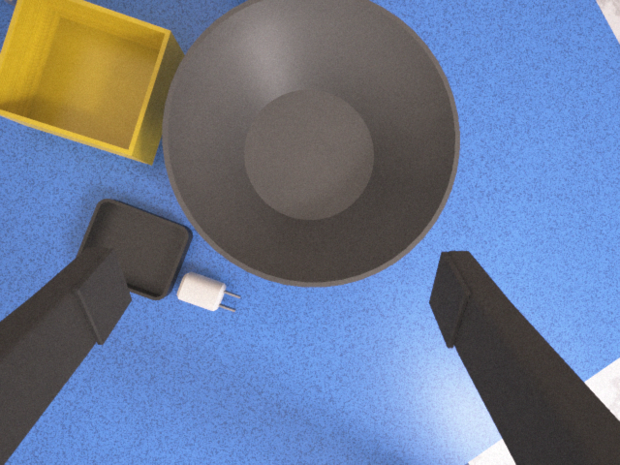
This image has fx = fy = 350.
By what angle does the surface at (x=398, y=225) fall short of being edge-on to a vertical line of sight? ~38 degrees
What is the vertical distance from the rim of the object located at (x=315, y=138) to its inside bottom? ~0.059 m
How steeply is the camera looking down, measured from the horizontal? ~86 degrees
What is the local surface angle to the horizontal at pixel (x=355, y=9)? ~59 degrees
